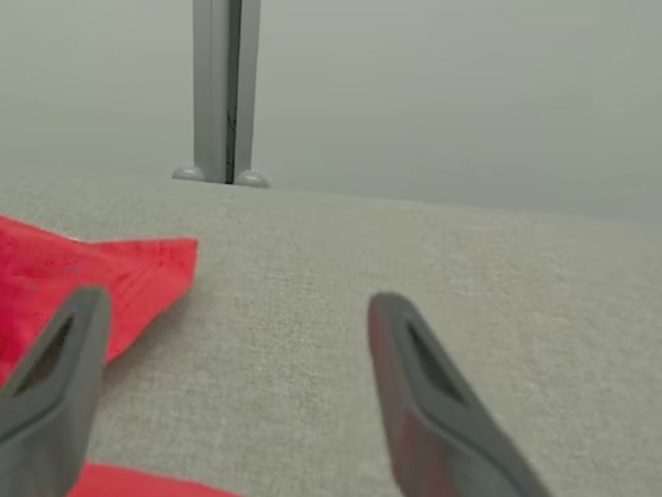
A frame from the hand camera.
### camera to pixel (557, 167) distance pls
69.2 cm.

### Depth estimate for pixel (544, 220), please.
41.7 cm.

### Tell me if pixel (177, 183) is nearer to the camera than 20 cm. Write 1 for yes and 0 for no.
0

